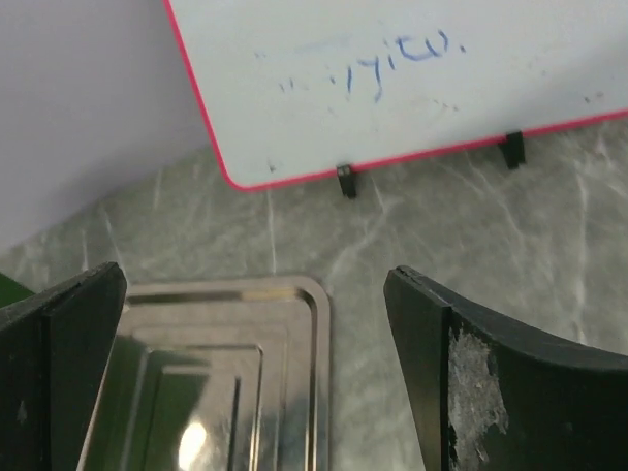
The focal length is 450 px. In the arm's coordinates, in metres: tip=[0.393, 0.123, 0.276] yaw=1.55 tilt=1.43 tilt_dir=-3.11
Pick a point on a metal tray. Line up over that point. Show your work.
Metal tray: pixel (212, 404)
Where the gripper would land: (377, 405)
Gap right in the image ≈ -0.147 m
Gap up in the image ≈ 0.009 m
Image right, in the arm's axes = (cos(yaw), sin(yaw)) = (cos(1.55), sin(1.55)) = (0.021, 1.000)
Image up, in the arm's axes = (-sin(yaw), cos(yaw)) = (-1.000, 0.021)
Move = gap right × image right + gap up × image up = -0.147 × (0.021, 1.000) + 0.009 × (-1.000, 0.021) = (-0.012, -0.147) m
Goal = tip + move = (0.393, 0.123) + (-0.012, -0.147) = (0.381, -0.024) m
Length of the move = √((-0.012)² + (-0.147)²) = 0.147 m
Lined up to begin with (within 0.02 m)? 0.147 ≥ 0.02, so no
